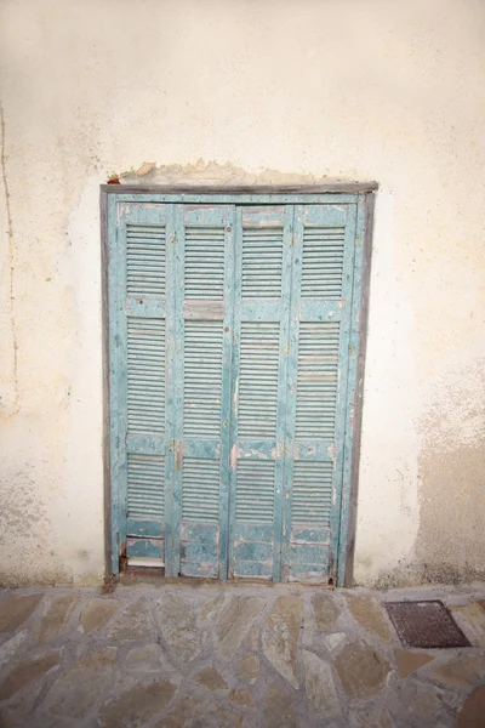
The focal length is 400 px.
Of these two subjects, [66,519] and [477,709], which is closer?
[477,709]

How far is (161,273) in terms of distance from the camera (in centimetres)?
269

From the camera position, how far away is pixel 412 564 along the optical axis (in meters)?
2.84

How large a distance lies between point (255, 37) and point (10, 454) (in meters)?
3.18

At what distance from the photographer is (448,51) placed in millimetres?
2453

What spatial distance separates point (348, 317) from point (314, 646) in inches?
80.5

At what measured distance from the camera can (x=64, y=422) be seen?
281cm

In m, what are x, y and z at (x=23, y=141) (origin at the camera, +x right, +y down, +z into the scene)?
(-1.41, -1.44, 2.59)

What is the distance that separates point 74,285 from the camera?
8.84ft

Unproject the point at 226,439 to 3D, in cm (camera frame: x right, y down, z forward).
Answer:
(-11, 53, 279)

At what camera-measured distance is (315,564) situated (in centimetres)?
286

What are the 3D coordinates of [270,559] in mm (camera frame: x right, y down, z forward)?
(204, 1403, 2873)

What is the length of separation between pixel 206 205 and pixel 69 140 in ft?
3.19

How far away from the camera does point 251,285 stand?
2.68 m

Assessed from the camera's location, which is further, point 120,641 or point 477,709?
point 120,641

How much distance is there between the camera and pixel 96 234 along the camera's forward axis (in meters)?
2.65

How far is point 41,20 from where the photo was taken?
98.8 inches

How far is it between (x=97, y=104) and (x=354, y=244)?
1.87 m

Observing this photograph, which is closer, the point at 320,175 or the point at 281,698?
the point at 281,698

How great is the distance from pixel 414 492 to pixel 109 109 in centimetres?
325

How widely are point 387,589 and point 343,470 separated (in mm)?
921
